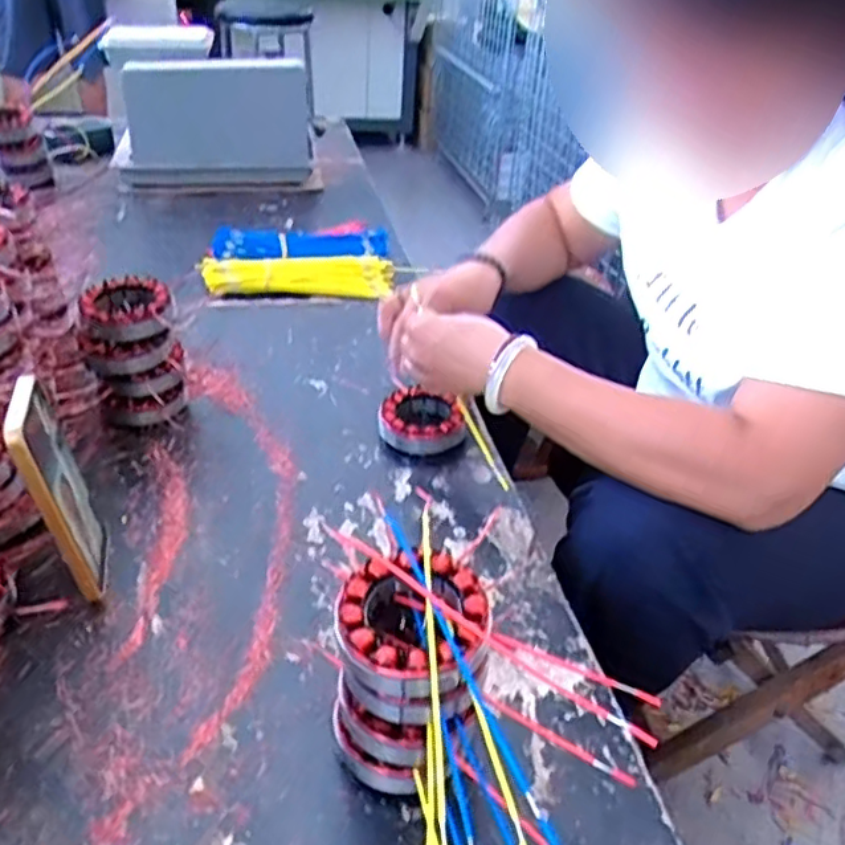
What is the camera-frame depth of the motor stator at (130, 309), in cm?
74.4
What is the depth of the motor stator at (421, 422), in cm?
77.9
